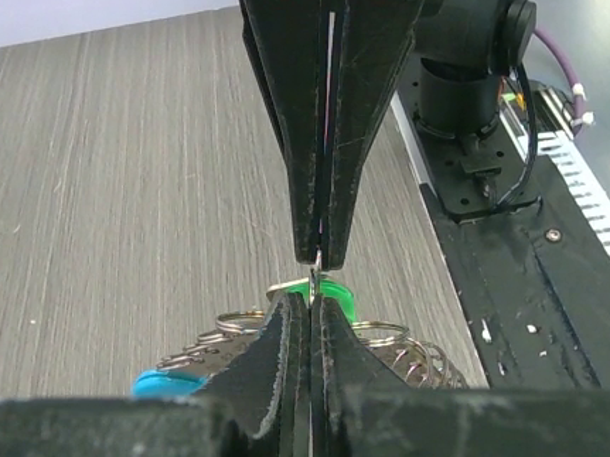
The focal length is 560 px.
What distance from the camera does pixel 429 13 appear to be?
0.161 m

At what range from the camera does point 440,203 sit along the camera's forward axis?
1.338 feet

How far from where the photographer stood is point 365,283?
37.4 cm

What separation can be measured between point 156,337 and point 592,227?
306mm

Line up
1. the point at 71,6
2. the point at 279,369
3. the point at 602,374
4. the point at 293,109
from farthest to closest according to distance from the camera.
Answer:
1. the point at 71,6
2. the point at 602,374
3. the point at 293,109
4. the point at 279,369

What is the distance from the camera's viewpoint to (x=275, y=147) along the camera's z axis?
18.44 inches

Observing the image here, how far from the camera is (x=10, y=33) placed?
0.640 meters

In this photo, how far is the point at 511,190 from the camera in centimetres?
39.0

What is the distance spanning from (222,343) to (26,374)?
249 millimetres

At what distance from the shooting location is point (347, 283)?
0.375 metres

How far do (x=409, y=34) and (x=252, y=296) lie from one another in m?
0.282

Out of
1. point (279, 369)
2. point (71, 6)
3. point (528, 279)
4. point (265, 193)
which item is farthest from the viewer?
point (71, 6)

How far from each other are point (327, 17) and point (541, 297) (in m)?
0.290

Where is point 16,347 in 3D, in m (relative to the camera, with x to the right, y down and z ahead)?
(-0.195, 0.080, 0.376)

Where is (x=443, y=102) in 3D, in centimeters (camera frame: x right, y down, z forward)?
(10.3, -9.3, 40.9)

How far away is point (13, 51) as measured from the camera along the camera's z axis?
0.615m

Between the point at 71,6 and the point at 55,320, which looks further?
the point at 71,6

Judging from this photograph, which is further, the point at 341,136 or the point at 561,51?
the point at 561,51

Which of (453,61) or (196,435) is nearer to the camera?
(196,435)

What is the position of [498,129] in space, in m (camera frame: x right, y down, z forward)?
(0.154, -0.079, 0.439)

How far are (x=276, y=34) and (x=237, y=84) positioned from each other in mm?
428

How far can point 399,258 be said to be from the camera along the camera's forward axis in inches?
15.10

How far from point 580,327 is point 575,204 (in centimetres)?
10.0
